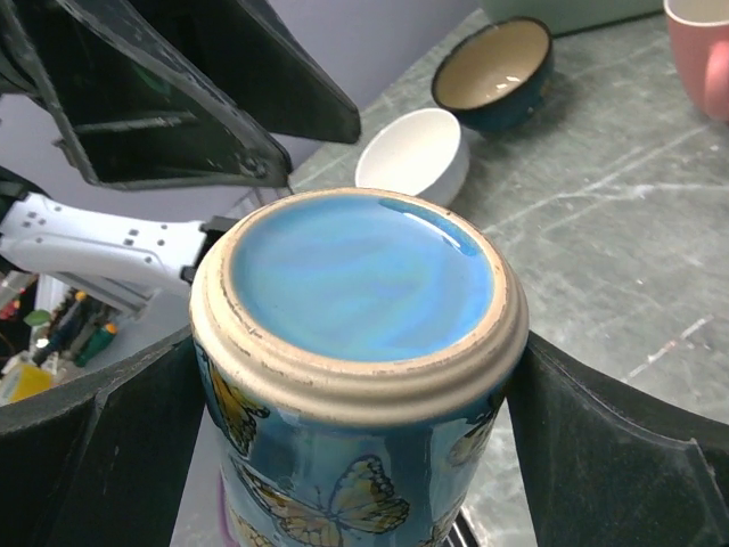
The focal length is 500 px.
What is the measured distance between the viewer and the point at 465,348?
0.102m

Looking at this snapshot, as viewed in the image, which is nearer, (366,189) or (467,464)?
(467,464)

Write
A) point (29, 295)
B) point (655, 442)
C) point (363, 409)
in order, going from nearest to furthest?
point (655, 442) → point (363, 409) → point (29, 295)

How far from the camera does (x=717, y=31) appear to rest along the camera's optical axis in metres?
0.311

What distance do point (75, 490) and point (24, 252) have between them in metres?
0.454

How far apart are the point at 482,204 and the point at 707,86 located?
0.684 feet

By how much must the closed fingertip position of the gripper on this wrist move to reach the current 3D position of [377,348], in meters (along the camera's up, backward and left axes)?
(0.003, 0.047, -0.005)

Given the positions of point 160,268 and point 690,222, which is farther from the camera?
point 160,268

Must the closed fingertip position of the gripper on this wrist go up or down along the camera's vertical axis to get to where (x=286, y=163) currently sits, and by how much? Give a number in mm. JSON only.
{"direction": "up", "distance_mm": 54}

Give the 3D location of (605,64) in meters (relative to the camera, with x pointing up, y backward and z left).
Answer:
(0.209, -0.483, -0.241)

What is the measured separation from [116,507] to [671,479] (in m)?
0.093

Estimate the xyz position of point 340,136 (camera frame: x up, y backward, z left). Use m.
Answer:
(0.055, -0.197, 0.010)

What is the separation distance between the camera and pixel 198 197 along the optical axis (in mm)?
715

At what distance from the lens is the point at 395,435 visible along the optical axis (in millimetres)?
96

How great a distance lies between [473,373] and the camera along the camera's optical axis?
101mm

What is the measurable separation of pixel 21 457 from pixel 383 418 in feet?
0.187

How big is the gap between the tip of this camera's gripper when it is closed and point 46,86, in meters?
0.136

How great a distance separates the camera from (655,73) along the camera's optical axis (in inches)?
17.47

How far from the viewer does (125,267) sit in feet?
1.440

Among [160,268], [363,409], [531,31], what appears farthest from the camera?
[531,31]

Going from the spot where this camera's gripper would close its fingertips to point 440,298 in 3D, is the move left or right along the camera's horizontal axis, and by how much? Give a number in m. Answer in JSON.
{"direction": "right", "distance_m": 0.019}

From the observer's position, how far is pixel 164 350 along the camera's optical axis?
0.117m

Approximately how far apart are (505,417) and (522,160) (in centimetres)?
25.3

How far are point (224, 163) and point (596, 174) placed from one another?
0.360 metres

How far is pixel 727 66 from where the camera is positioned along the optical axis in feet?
1.001

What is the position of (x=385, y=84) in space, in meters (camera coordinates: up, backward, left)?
(0.266, -0.695, -0.030)

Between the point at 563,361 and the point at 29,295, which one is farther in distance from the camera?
the point at 29,295
